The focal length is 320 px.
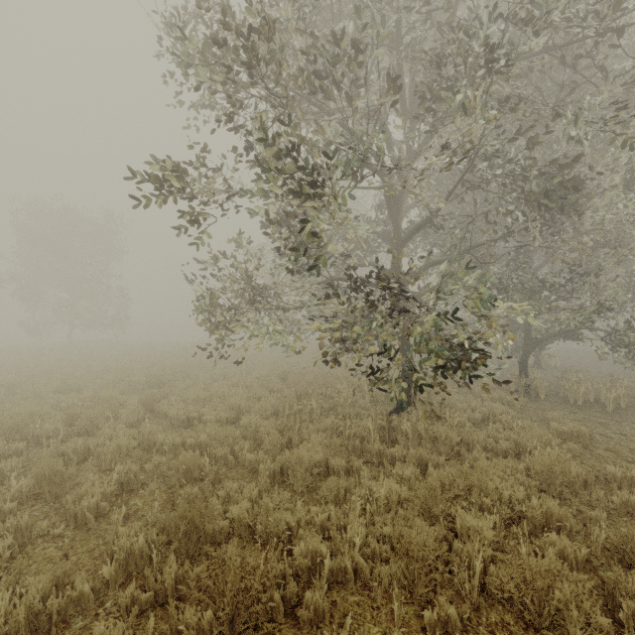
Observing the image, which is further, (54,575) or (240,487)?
(240,487)

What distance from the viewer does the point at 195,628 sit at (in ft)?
9.04

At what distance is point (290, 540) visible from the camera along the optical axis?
418 cm

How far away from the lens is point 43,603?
309cm

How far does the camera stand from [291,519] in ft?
13.7

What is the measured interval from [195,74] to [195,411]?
796 cm

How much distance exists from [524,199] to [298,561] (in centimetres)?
787

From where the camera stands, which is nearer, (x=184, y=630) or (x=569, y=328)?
(x=184, y=630)

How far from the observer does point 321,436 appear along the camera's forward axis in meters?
7.06

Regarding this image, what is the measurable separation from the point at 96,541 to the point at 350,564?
3352 millimetres

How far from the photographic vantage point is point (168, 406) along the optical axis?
9461 mm

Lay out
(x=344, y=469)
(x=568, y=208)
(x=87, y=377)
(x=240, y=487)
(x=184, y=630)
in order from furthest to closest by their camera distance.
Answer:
(x=87, y=377) > (x=568, y=208) > (x=344, y=469) > (x=240, y=487) > (x=184, y=630)

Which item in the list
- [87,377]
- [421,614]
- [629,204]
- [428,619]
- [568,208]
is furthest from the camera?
[87,377]

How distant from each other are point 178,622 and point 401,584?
2.27m

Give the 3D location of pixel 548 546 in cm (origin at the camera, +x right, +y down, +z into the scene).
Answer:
(279, 277, 384)

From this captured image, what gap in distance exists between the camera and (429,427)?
261 inches

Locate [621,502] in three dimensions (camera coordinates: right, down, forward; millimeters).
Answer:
(4613, 2807, 4816)

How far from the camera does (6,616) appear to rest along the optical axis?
2932 millimetres

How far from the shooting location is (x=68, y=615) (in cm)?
314

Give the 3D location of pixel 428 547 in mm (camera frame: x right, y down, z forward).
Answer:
(1192, 2476, 3422)

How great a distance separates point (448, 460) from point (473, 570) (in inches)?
126

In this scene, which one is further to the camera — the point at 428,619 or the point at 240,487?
the point at 240,487

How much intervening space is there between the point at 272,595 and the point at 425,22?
985cm
